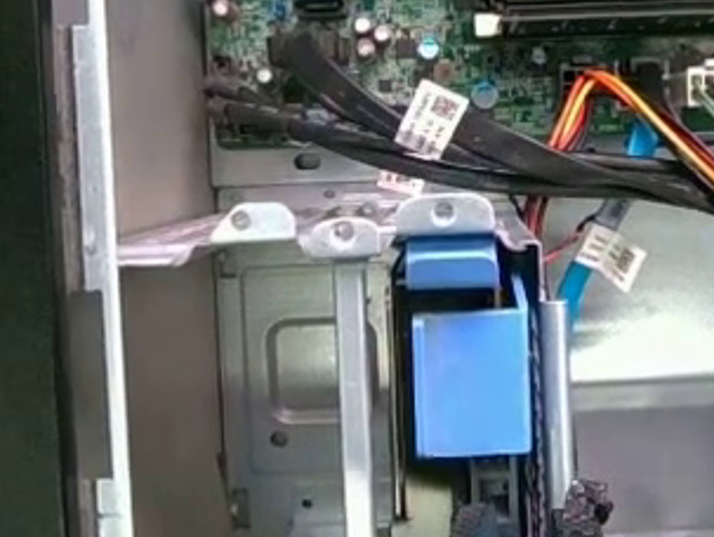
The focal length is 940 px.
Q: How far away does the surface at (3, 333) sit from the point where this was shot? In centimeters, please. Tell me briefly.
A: Close to 15.9 centimetres.
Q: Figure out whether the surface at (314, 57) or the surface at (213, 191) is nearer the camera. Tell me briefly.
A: Should be the surface at (314, 57).
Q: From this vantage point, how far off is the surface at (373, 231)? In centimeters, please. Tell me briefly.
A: About 16.7 centimetres.
